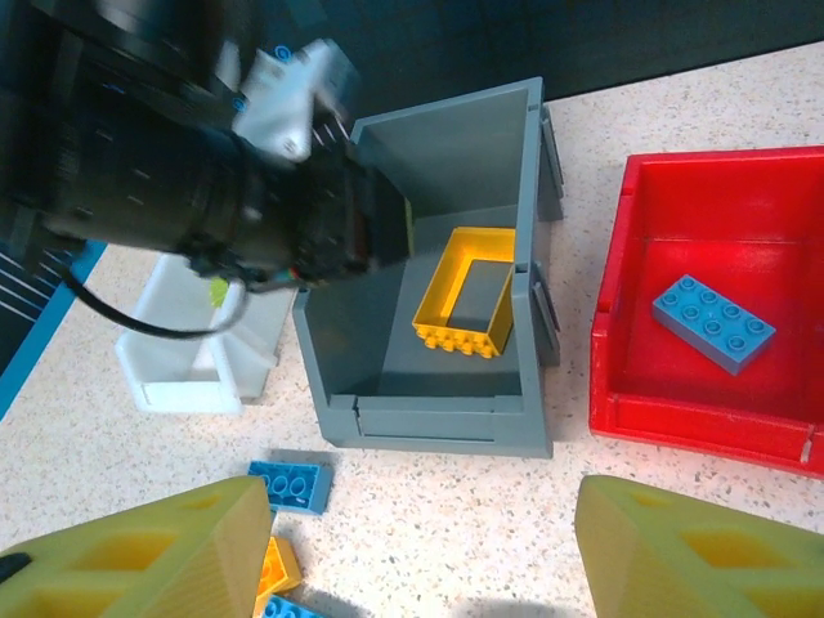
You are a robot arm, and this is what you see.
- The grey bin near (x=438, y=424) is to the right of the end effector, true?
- Yes
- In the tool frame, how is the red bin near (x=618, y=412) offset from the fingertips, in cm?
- Move the gripper 11.5 cm right, 10.6 cm down and 16.6 cm forward.
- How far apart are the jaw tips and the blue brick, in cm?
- Distance is 28.8 cm.
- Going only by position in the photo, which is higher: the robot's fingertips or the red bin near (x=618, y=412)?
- In the photo, the red bin near (x=618, y=412) appears higher than the robot's fingertips.
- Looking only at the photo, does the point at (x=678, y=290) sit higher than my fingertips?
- Yes.
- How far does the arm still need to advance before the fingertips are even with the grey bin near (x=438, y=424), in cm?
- Roughly 18.2 cm ahead of the tips.
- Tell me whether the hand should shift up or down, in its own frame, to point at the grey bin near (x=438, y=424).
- It's down.
